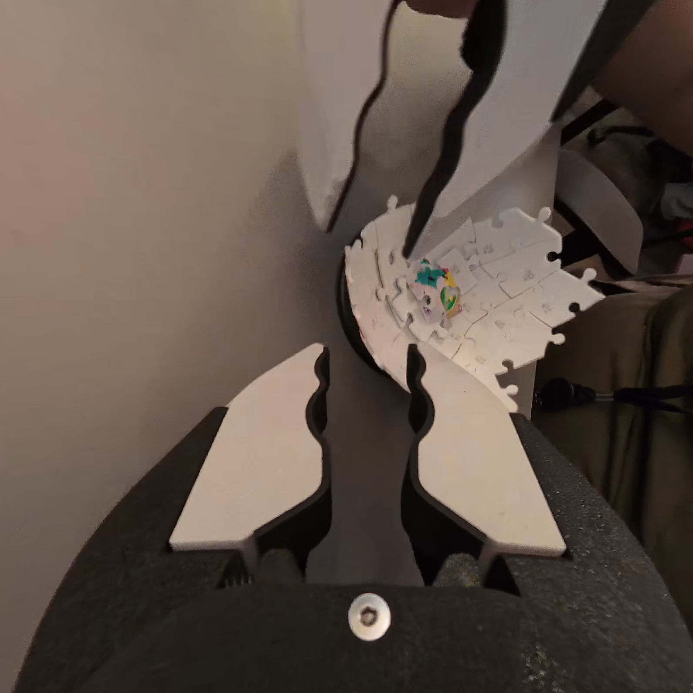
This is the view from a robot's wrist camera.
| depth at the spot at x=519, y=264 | 18 centimeters. |
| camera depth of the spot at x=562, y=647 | 4 centimeters. |
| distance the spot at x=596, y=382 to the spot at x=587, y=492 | 32 centimeters. |
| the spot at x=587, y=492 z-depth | 7 centimeters. |
